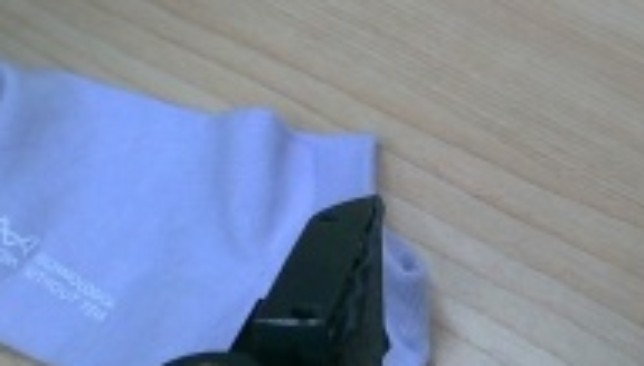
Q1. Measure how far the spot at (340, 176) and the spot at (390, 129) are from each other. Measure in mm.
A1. ~25 millimetres

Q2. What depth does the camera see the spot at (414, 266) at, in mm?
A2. ~166 millimetres

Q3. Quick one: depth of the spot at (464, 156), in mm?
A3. ~195 millimetres

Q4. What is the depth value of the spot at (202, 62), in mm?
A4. ~246 millimetres

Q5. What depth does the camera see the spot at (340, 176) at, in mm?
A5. ~193 millimetres

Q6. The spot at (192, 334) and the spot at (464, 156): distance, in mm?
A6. ~82 millimetres

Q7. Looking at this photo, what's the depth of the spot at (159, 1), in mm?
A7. ~271 millimetres

